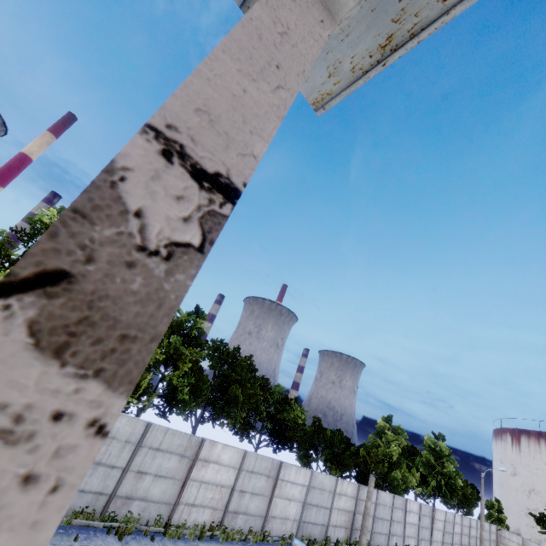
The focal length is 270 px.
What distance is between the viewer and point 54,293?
0.52 m

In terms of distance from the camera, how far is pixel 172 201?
69cm

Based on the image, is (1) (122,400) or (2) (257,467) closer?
(1) (122,400)

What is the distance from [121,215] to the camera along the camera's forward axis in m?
0.61

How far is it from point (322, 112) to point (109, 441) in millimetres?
14301

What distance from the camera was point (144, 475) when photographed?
12.0 metres

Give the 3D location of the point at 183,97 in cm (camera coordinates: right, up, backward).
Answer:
(-25, 48, -75)

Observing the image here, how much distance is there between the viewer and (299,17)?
116cm

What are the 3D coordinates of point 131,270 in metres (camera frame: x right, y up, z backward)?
(-0.31, 0.01, -0.61)

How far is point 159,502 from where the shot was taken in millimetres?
12320

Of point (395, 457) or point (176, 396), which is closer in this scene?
point (176, 396)

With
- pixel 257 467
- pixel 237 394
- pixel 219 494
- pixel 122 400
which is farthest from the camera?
pixel 237 394

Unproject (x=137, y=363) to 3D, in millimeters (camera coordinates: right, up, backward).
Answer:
(-293, -197, -592)

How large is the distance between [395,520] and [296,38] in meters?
34.0

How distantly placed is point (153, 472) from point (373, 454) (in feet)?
84.4

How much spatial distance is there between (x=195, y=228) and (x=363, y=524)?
2724 centimetres

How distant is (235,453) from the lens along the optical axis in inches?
591

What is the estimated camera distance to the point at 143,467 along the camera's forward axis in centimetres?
1205

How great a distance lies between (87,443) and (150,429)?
14581 millimetres

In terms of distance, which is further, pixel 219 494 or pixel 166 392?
pixel 166 392

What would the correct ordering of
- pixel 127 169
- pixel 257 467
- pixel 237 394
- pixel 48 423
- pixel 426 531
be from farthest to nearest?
1. pixel 426 531
2. pixel 237 394
3. pixel 257 467
4. pixel 127 169
5. pixel 48 423

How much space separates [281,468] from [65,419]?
2018cm

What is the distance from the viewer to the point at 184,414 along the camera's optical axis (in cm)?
1683
